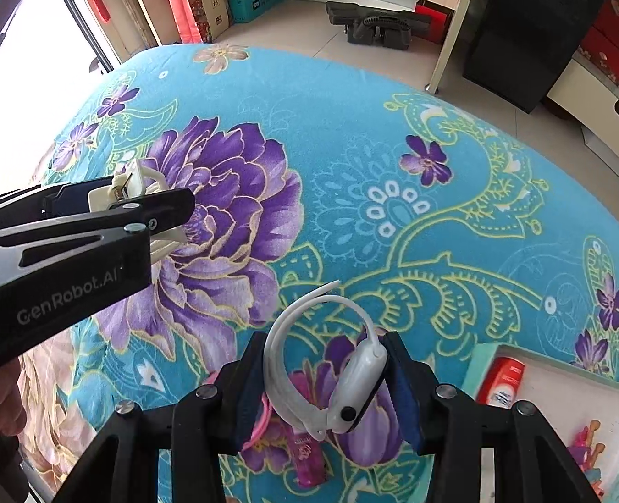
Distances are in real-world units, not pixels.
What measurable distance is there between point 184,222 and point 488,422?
0.486 feet

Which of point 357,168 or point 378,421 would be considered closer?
point 378,421

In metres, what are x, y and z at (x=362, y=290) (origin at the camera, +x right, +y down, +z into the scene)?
(0.035, 0.025, 0.179)

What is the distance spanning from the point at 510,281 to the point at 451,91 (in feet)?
3.079

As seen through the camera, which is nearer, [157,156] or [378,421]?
[378,421]

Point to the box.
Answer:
[566, 369]

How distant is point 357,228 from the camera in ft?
0.621

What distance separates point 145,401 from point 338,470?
0.146 meters

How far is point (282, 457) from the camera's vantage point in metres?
0.148

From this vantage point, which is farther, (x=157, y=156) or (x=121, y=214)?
(x=157, y=156)

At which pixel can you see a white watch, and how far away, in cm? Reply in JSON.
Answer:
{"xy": [351, 391], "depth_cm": 9.7}

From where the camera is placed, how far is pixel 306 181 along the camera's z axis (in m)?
0.203

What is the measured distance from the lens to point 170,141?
0.227 meters

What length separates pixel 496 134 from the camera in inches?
8.25

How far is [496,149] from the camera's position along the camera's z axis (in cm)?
19.9

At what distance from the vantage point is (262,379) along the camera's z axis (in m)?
0.104

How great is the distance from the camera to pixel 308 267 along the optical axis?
184mm

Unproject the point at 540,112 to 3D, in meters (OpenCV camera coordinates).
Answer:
(0.962, -0.616, 0.778)

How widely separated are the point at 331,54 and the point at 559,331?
108.3 centimetres
